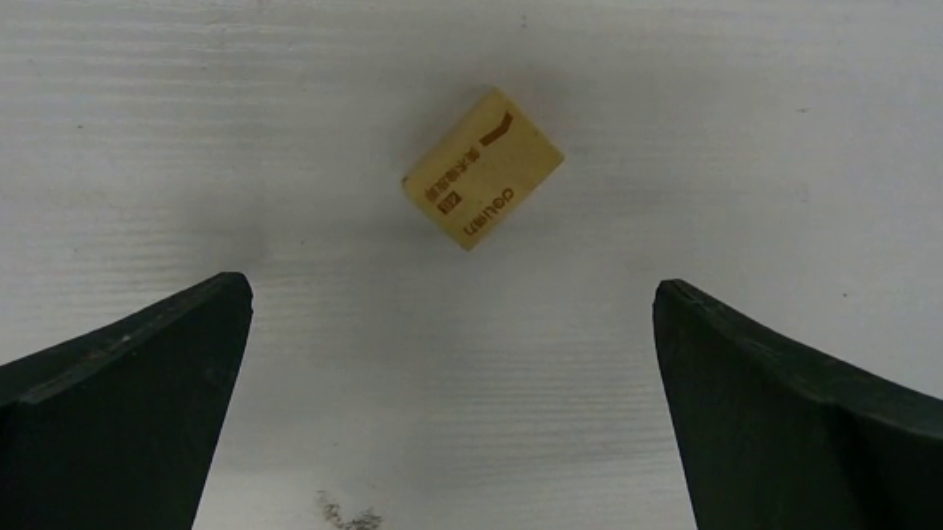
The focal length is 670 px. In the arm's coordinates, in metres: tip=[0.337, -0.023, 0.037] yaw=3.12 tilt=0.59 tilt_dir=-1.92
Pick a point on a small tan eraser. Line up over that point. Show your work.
Small tan eraser: pixel (488, 164)
Going straight down, the gripper lands at: (433, 254)
Error right in the image ≈ 0.011 m
Error up in the image ≈ 0.025 m
Image right, in the arm's axes = (cos(yaw), sin(yaw)) = (cos(3.12), sin(3.12)) = (-1.000, 0.022)
Image up, in the arm's axes = (-sin(yaw), cos(yaw)) = (-0.022, -1.000)
Move = error right * image right + error up * image up = 0.011 * (-1.000, 0.022) + 0.025 * (-0.022, -1.000) = (-0.012, -0.025) m
New position = tip + move = (0.337, -0.023) + (-0.012, -0.025) = (0.325, -0.048) m
Distance to move = sqrt((-0.012)^2 + (-0.025)^2) = 0.028 m
Lined up to begin with (within 0.02 m)? 0.028 >= 0.02, so no
